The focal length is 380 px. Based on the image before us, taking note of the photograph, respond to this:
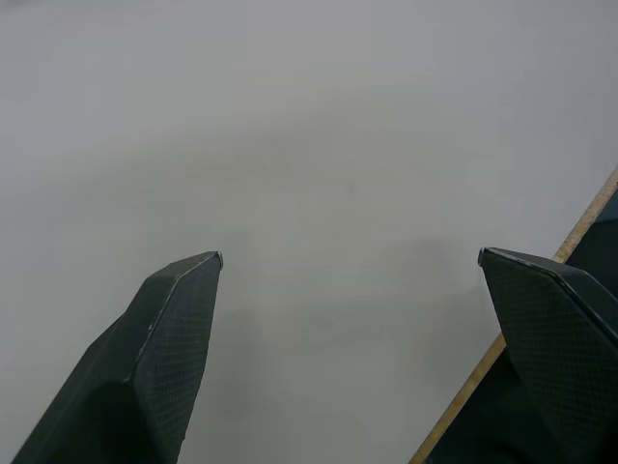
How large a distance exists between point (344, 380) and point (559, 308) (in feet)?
0.19

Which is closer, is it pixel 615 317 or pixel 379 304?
pixel 615 317

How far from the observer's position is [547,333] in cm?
7.1

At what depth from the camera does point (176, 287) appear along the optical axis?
0.07 m

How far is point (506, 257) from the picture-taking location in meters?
0.09

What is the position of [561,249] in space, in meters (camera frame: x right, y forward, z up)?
(0.071, 0.106, -0.005)

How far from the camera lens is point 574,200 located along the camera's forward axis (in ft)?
0.37

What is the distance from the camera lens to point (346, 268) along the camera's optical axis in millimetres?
115

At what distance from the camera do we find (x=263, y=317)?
111 mm

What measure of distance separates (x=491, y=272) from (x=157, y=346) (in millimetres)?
77

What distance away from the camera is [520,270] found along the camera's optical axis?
7.9 cm

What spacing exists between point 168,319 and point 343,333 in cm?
5.5

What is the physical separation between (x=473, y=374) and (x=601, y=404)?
0.04 metres

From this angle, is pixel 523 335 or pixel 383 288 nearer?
pixel 523 335

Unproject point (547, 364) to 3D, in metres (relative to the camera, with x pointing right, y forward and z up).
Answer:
(0.045, 0.071, -0.026)

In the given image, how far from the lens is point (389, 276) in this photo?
0.11 m

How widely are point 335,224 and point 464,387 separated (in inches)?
2.30

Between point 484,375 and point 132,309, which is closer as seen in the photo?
point 132,309

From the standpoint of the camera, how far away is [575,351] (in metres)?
0.06

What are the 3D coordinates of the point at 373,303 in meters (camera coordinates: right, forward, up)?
(0.018, 0.109, -0.021)
